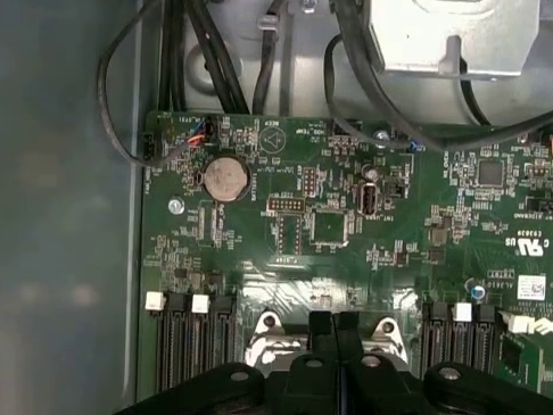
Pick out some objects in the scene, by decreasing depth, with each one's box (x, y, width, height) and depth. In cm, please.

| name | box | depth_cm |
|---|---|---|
| silver metal bracket | [257, 14, 23, 19] | 22.0 |
| black cable | [460, 58, 32, 68] | 21.2 |
| black memory slot | [168, 313, 17, 75] | 21.1 |
| black memory slot | [212, 297, 24, 70] | 21.0 |
| black memory slot | [191, 314, 20, 62] | 21.0 |
| black cable | [323, 34, 88, 116] | 21.0 |
| black memory slot | [156, 313, 14, 78] | 20.9 |
| black memory slot | [420, 302, 33, 74] | 20.8 |
| black memory slot | [452, 322, 21, 44] | 20.8 |
| black memory slot | [472, 305, 25, 68] | 20.6 |

